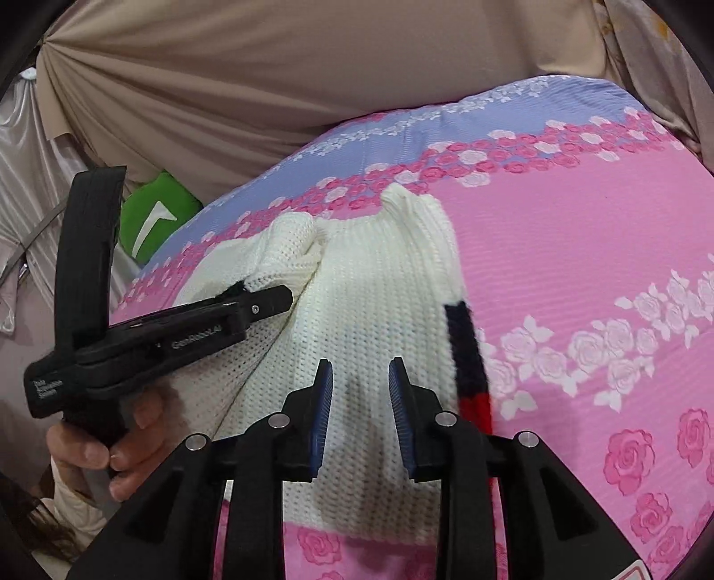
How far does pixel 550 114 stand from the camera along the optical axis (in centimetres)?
28.5

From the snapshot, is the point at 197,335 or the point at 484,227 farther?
the point at 484,227

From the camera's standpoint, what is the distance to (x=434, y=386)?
120 mm

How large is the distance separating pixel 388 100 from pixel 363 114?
0.240 ft

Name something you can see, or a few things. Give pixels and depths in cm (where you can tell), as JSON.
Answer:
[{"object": "beige curtain", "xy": [268, 67]}, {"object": "green cushion", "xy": [152, 219], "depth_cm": 71.3}, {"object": "sweater", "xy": [371, 290], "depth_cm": 17.7}]

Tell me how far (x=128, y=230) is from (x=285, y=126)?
682mm

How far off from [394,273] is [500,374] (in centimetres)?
9.3

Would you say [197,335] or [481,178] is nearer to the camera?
[197,335]

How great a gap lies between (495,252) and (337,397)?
160 mm

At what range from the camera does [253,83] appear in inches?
17.30

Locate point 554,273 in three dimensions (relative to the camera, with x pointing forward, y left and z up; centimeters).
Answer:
(16.3, -14.2, 1.9)

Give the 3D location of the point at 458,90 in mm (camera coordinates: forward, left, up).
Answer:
(432, -212, 445)

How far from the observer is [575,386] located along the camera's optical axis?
11.7 centimetres

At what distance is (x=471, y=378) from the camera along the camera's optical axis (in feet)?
0.370

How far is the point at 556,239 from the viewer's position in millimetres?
177

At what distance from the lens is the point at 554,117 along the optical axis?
0.916 ft

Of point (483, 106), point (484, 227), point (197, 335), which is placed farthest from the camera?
point (483, 106)

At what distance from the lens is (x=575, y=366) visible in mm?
123
